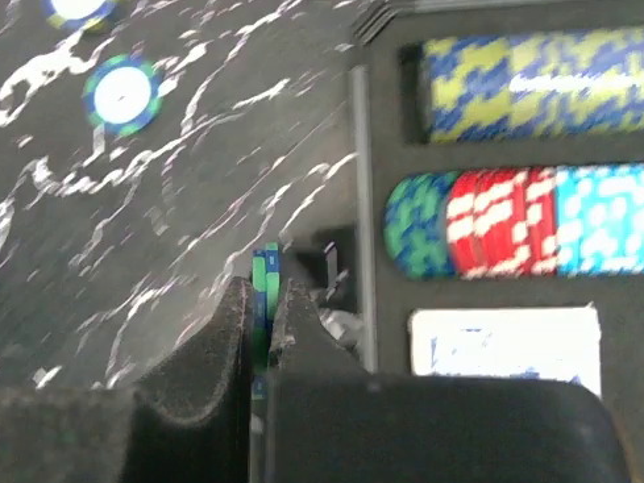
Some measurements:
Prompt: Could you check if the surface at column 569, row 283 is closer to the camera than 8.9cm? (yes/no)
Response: no

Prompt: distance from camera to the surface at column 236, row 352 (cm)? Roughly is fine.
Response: 9

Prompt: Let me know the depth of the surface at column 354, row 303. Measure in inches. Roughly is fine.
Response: 10

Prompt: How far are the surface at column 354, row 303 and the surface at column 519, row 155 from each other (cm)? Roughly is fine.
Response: 10

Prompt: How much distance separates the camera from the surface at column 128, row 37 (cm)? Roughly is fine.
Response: 30

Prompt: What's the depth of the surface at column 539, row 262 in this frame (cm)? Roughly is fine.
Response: 22

